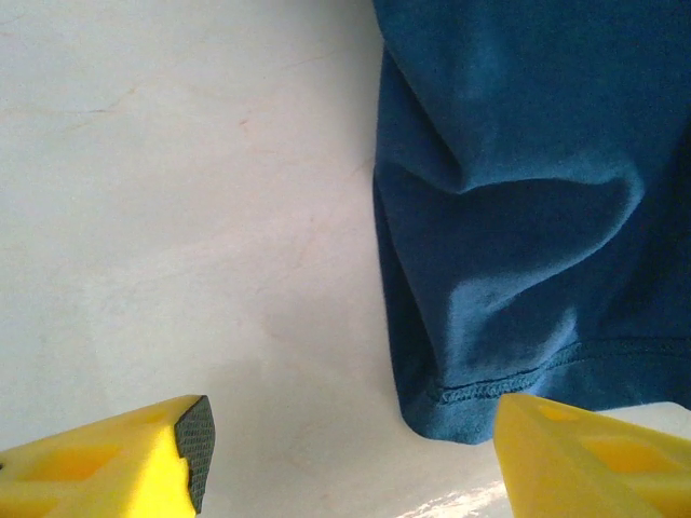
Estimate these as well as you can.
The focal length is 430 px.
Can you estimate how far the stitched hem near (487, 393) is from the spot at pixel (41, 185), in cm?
16.6 centimetres
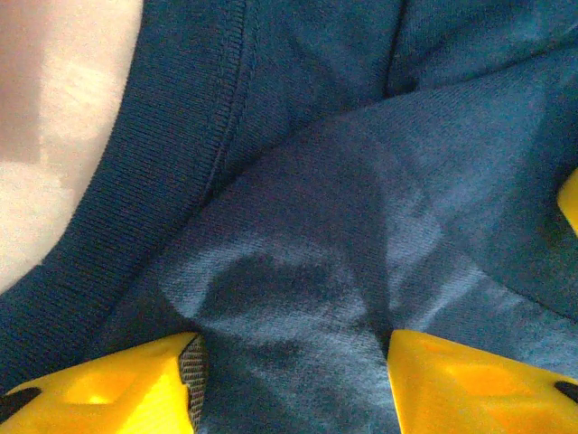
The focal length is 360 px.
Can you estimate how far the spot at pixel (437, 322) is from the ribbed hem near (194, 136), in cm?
8.5 centimetres
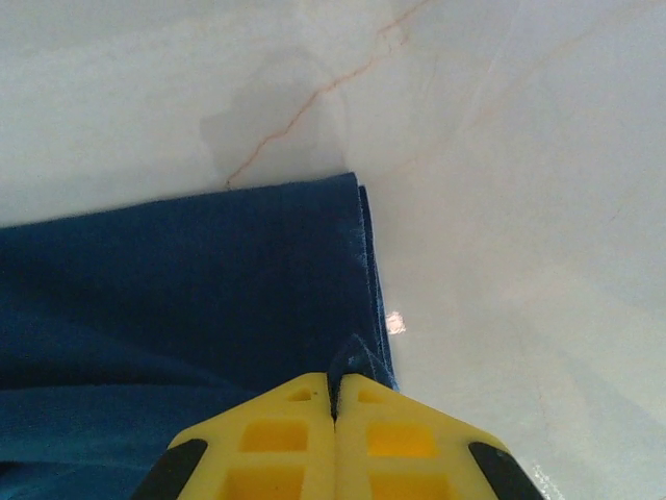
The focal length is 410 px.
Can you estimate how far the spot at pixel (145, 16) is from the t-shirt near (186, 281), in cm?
8.8 centimetres
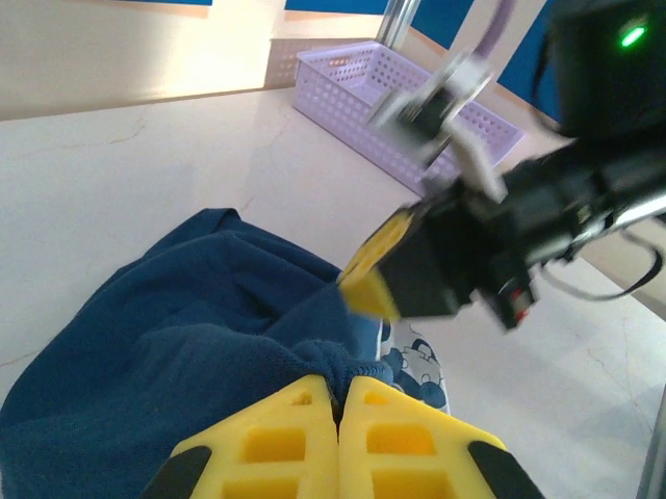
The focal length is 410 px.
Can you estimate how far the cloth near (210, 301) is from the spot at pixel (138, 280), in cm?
5.8 centimetres
